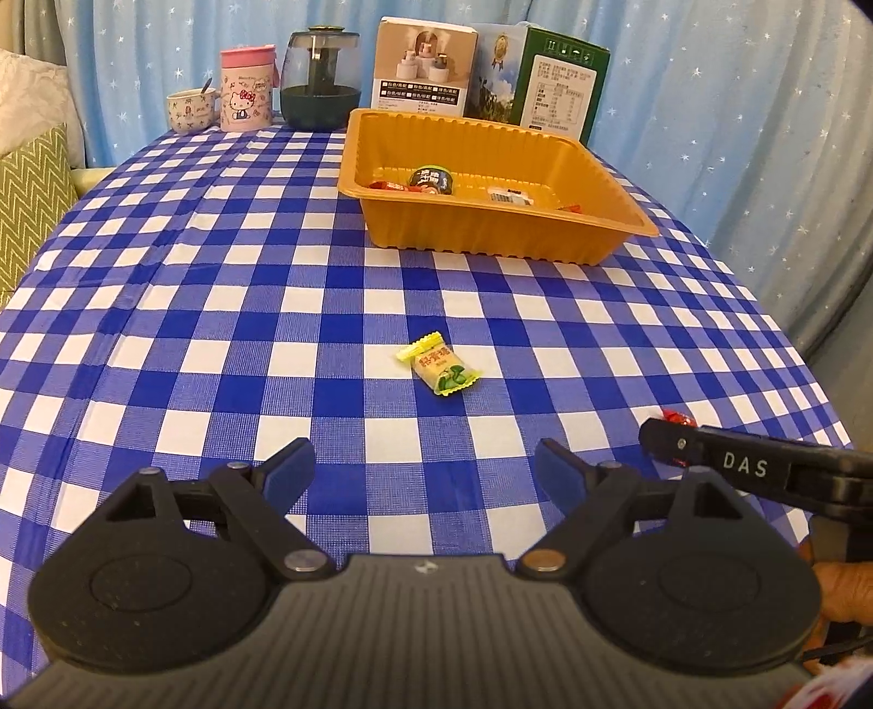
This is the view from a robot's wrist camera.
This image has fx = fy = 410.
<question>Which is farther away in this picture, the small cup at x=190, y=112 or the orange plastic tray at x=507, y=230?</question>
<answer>The small cup</answer>
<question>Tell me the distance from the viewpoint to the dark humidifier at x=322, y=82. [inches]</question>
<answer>Approx. 20.1 in</answer>
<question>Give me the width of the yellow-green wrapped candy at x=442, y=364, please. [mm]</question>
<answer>Approx. 25 mm</answer>
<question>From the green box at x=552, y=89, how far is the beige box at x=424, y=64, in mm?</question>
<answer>Approx. 177 mm</answer>
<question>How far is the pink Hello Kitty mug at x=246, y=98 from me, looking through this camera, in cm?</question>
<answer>Approx. 49.5 cm</answer>
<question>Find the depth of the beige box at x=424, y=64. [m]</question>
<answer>Approx. 0.463 m</answer>
